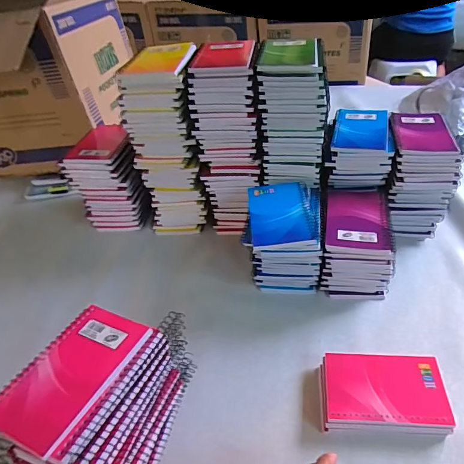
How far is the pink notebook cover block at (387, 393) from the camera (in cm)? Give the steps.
Edges: (320, 393), (448, 397)
Actual span ~ 14.4 cm
Apparent span = sqrt((448 - 320)**2 + (397 - 393)**2) = 128 px
Focal length ~ 370 px
Depth = focal length * actual span / apparent span = 370 * 14.4 / 128 = 41.6 cm
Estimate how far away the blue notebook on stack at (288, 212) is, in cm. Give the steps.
Edges: (249, 216), (319, 216)
Actual span ~ 9.8 cm
Apparent span = 319 - 249 = 70 px
Depth = focal length * actual span / apparent span = 370 * 9.8 / 70 = 51.8 cm
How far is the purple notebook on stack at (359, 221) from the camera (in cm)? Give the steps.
Edges: (324, 239), (393, 239)
Actual span ~ 9.7 cm
Apparent span = 393 - 324 = 69 px
Depth = focal length * actual span / apparent span = 370 * 9.7 / 69 = 52.0 cm
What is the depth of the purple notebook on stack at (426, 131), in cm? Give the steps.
Edges: (391, 113), (461, 154)
Actual span ~ 12.3 cm
Apparent span = sqrt((461 - 391)**2 + (154 - 113)**2) = 81 px
Depth = focal length * actual span / apparent span = 370 * 12.3 / 81 = 56.2 cm
